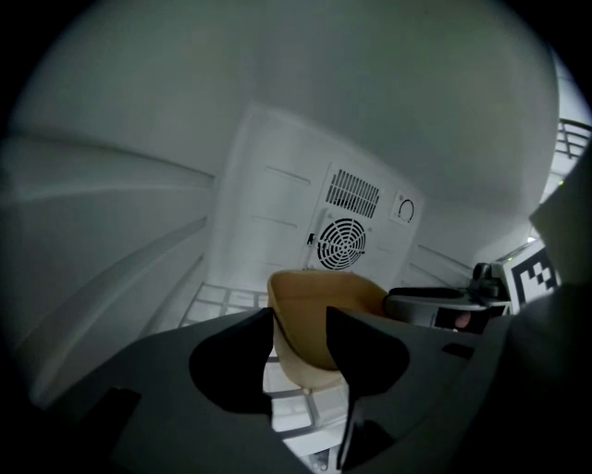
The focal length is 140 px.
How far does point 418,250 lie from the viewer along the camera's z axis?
226 millimetres

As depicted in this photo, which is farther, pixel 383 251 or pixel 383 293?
pixel 383 251

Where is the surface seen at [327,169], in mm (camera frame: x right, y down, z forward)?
(38, -87, 165)

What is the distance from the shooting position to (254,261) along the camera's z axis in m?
0.180

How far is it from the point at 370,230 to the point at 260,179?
17.9cm

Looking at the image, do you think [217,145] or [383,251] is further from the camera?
[383,251]

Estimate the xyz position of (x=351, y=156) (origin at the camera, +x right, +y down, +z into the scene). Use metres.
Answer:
(0.070, -0.109, 0.165)

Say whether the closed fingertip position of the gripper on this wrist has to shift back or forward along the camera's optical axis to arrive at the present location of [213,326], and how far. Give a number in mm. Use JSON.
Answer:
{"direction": "back", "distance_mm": 54}

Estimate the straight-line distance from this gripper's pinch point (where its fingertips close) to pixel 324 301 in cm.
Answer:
4.2

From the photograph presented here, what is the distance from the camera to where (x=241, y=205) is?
154 mm

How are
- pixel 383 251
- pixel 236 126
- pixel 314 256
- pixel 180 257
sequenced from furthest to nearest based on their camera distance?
pixel 383 251, pixel 314 256, pixel 236 126, pixel 180 257

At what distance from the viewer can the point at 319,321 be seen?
0.402 ft

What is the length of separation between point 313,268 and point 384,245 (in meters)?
0.139

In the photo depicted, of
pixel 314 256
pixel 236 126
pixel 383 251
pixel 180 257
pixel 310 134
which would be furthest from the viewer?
pixel 383 251

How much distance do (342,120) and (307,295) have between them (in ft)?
0.638

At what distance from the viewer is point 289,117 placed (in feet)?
0.428

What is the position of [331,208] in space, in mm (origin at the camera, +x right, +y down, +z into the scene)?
(45, -40, 183)

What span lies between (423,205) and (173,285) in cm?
38.3

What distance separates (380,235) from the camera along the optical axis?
22.0 centimetres

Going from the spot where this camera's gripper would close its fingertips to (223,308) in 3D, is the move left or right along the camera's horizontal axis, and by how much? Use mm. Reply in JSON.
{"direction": "left", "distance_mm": 90}

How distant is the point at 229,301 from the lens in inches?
5.82

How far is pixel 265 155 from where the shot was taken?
14.2 centimetres

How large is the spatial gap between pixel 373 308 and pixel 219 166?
0.748 feet

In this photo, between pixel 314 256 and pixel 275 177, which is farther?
pixel 314 256

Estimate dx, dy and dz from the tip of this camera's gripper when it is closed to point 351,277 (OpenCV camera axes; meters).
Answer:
(0.055, -0.007, 0.047)

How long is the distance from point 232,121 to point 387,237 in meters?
0.276

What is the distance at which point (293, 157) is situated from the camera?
0.494 feet
